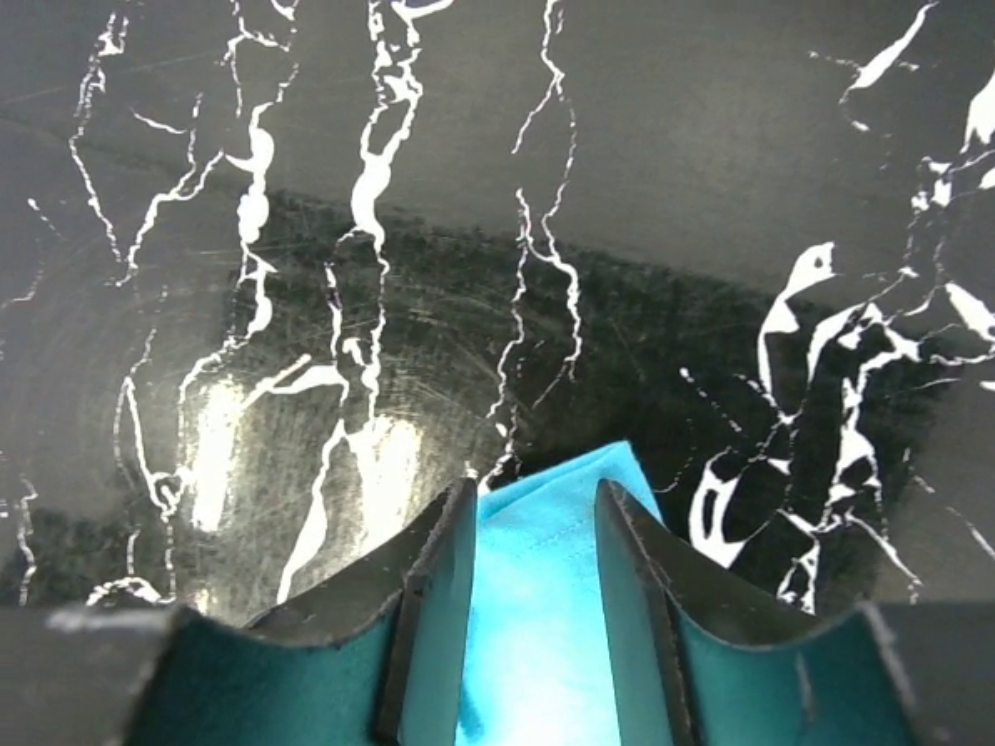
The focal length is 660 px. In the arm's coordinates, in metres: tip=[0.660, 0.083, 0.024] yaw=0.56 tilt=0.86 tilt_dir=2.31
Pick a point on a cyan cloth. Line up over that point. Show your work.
Cyan cloth: pixel (536, 733)
Spot straight below the gripper: (540, 487)
Gap right in the picture ≈ -0.002 m
Gap up in the picture ≈ -0.061 m
Picture right, in the arm's axes = (cos(yaw), sin(yaw)) = (cos(0.56), sin(0.56)) = (0.847, 0.531)
Picture up, in the arm's axes = (-sin(yaw), cos(yaw)) = (-0.531, 0.847)
Move = gap right × picture right + gap up × picture up = -0.002 × (0.847, 0.531) + (-0.061) × (-0.531, 0.847) = (0.031, -0.053) m
New position = tip + move = (0.660, 0.083) + (0.031, -0.053) = (0.691, 0.030) m
Length of the move = √(0.031² + (-0.053)²) = 0.061 m
Already lined up (within 0.02 m)? 0.061 ≥ 0.02, so no
